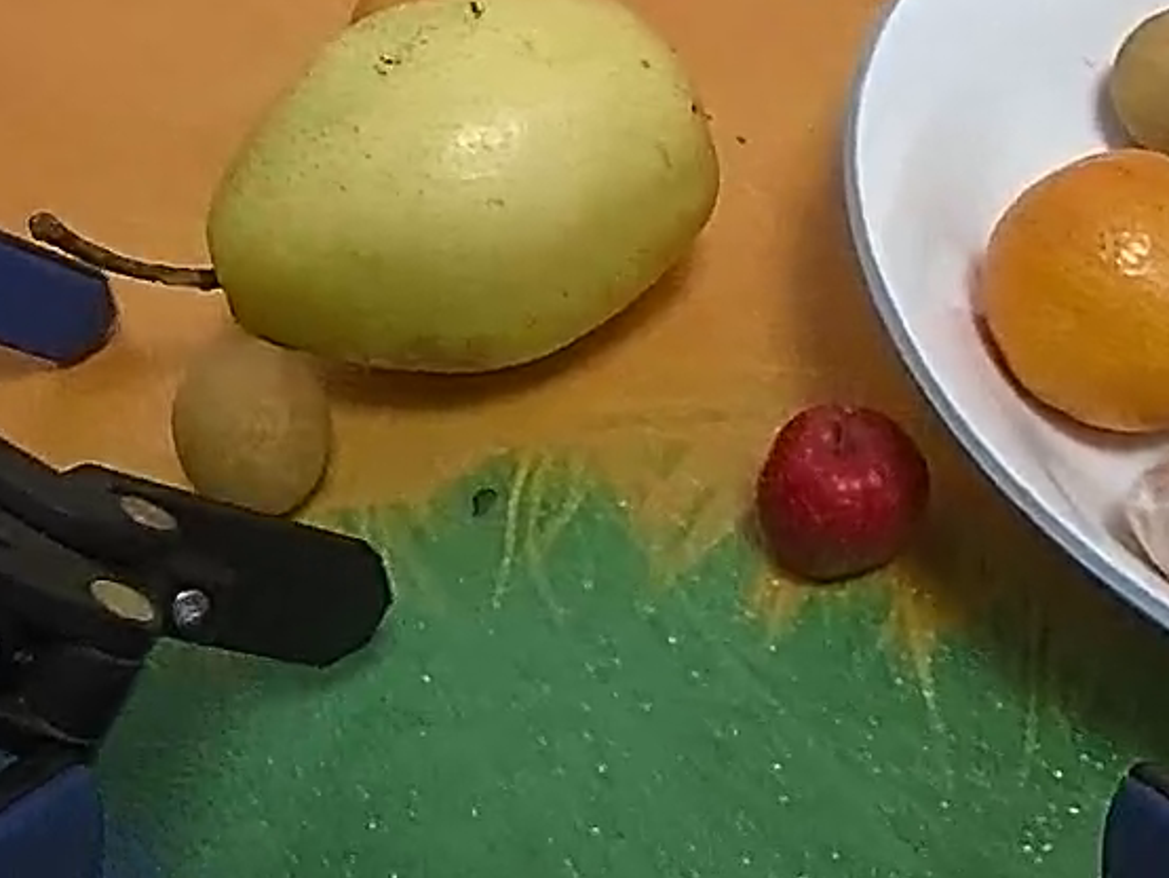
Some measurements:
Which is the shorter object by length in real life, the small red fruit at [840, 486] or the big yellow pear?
The small red fruit.
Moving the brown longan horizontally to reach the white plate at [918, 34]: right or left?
Right.
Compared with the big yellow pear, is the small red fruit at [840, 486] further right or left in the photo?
Right.
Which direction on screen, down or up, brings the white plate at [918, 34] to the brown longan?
Down.
